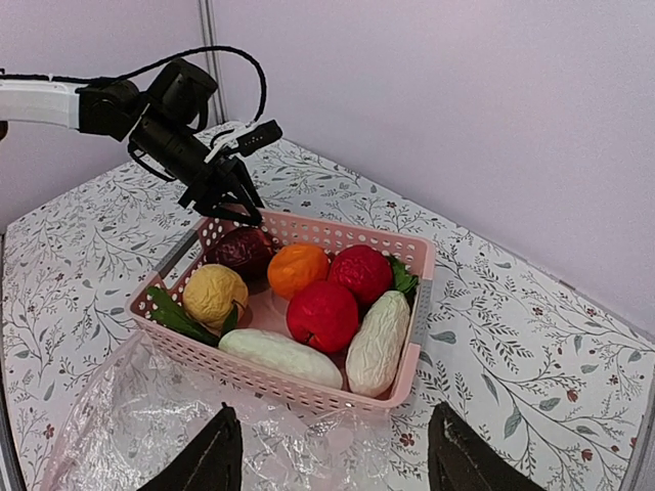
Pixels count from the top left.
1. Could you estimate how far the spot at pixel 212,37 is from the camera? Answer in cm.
82.4 centimetres
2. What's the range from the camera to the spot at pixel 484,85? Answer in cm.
41.6 centimetres
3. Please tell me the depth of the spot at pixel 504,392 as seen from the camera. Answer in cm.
32.1 centimetres
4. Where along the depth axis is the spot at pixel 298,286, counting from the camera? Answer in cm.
38.6 centimetres
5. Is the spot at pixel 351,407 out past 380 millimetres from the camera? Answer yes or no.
No
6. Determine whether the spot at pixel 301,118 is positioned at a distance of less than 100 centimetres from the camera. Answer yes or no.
Yes
